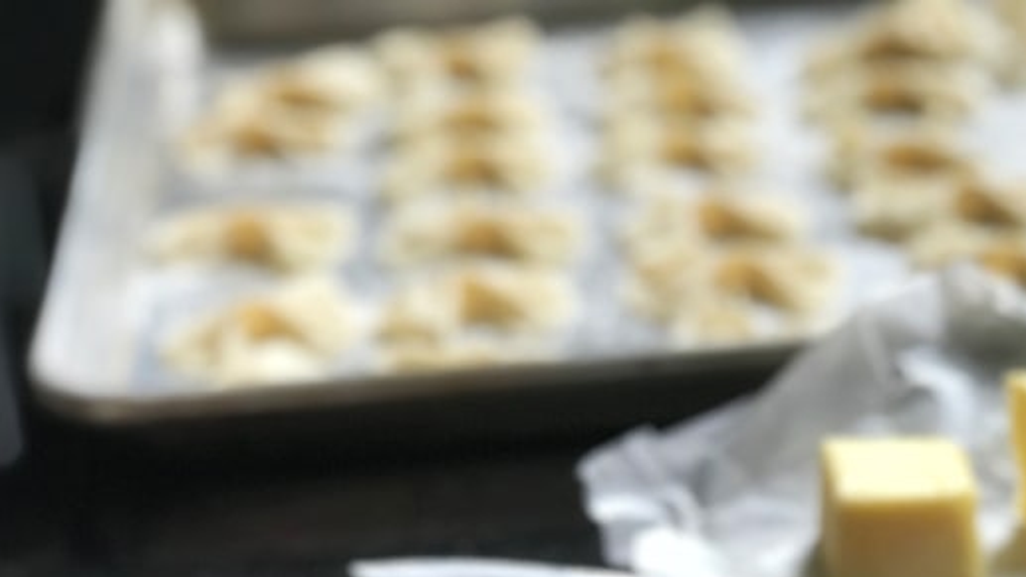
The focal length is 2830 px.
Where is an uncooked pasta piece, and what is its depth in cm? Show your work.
Pixel: (256, 234)
Edge pixels: (151, 236), (356, 232)
Size in pixels = sqrt((356 - 151)**2 + (236 - 232)**2) = 205 px
True size ~ 5.7 cm
Depth = focal length * true size / size in pixels = 2830 * 5.7 / 205 = 78.7 cm
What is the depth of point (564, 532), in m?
0.657
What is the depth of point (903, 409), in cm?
66.0
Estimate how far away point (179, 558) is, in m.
0.653
